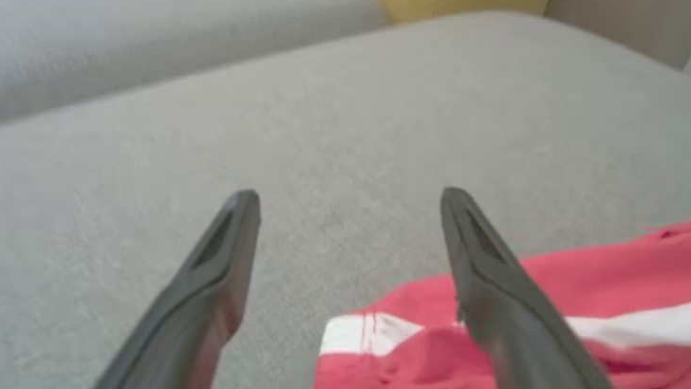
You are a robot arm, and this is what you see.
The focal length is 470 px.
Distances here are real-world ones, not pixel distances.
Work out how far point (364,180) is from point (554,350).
183 millimetres

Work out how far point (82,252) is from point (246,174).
83 millimetres

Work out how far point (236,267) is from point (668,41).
899 millimetres

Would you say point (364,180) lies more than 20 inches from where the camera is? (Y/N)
N

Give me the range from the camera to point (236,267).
84 millimetres

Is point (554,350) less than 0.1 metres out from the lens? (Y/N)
Y

